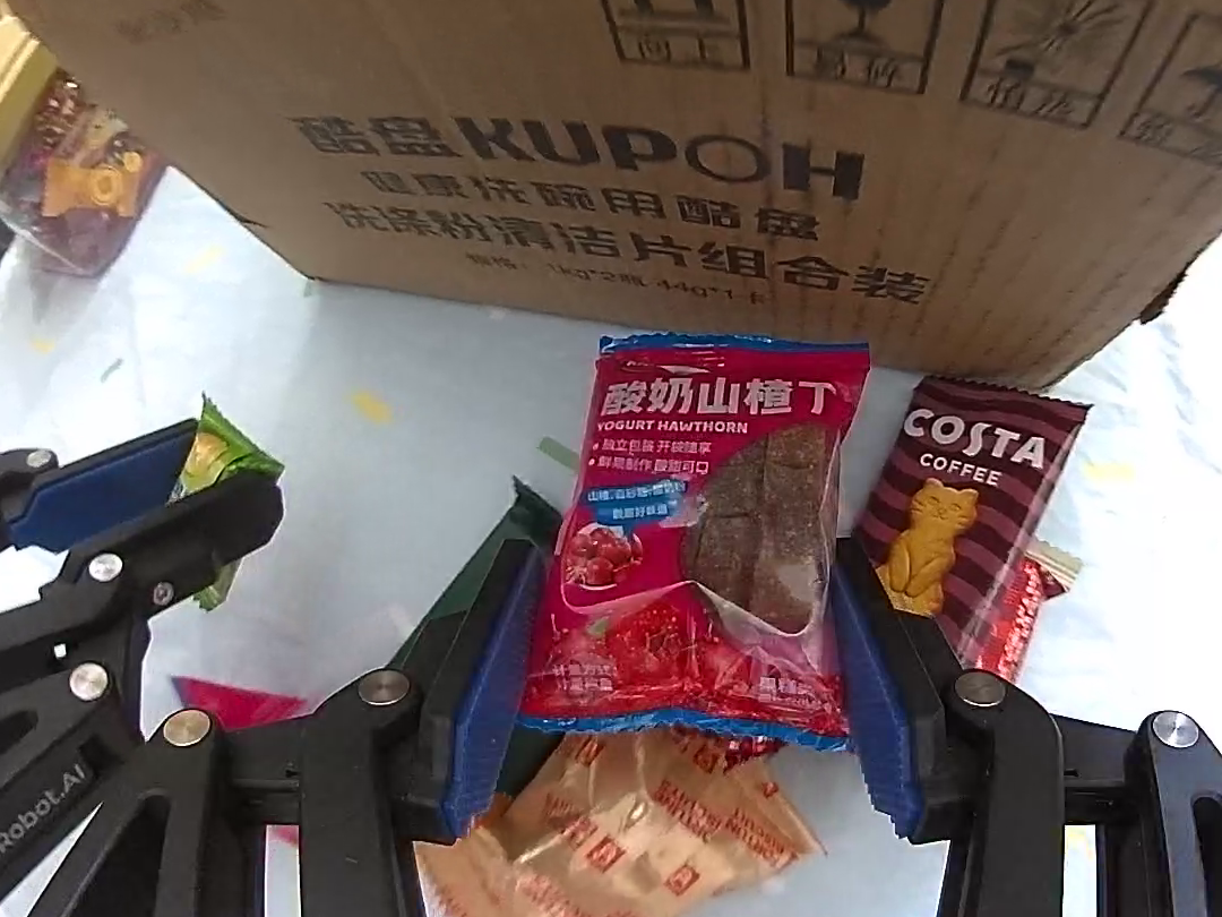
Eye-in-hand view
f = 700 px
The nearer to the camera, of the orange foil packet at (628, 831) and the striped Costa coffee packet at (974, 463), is the orange foil packet.
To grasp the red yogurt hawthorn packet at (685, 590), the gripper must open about 4.5 cm.
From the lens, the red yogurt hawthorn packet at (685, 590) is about 10.2 cm away.
